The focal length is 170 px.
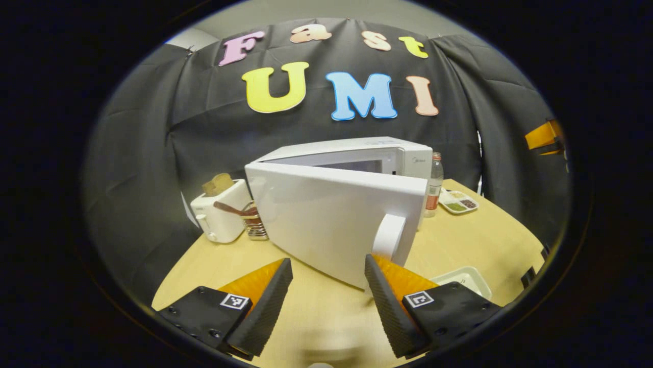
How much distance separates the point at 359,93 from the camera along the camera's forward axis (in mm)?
701

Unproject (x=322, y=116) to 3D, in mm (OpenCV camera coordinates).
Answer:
(-19, -388, 723)

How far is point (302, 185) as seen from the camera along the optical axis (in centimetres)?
23.0

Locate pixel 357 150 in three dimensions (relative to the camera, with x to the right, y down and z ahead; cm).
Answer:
(7.0, -9.2, 34.9)

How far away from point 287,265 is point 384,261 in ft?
0.285

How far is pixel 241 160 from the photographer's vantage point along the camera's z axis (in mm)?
711

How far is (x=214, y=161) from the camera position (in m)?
0.681

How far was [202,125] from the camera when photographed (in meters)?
0.611

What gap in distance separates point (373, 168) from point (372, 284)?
0.332 metres

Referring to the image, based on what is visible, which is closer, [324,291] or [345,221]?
[345,221]

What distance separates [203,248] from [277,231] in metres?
0.336

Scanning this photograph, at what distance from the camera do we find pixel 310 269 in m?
0.352

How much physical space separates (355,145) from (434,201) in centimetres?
35.0

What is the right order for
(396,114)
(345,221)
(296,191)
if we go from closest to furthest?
(345,221), (296,191), (396,114)

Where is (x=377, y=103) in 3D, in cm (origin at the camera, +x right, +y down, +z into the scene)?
(27.2, -49.7, 72.2)

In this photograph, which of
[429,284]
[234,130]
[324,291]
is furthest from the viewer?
[234,130]

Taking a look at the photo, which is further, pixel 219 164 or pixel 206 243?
pixel 219 164

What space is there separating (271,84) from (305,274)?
35.97 inches

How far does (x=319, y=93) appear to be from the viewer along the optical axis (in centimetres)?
68.6

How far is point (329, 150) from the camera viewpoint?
355 millimetres

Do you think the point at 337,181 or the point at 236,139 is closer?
the point at 337,181

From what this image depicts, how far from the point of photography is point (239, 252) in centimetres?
41.4

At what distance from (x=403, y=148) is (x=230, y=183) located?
22.72 inches
